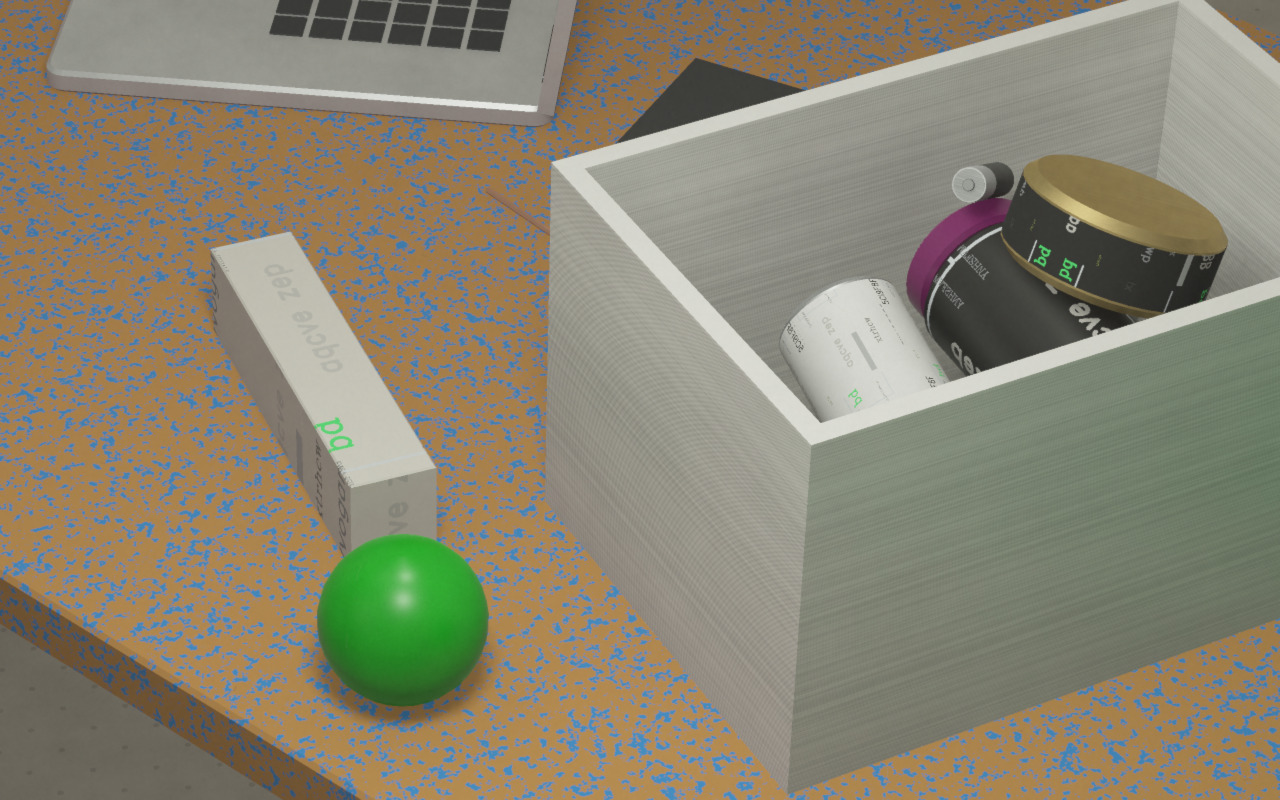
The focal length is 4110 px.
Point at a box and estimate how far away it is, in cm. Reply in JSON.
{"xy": [320, 393], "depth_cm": 168.7}
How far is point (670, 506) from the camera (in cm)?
159.3
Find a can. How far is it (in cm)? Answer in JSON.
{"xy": [1113, 236], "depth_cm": 157.4}
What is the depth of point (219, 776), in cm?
244.6
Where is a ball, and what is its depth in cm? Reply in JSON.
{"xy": [402, 620], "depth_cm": 156.0}
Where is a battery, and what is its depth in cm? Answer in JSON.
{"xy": [982, 182], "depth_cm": 163.4}
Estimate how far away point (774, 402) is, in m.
1.485
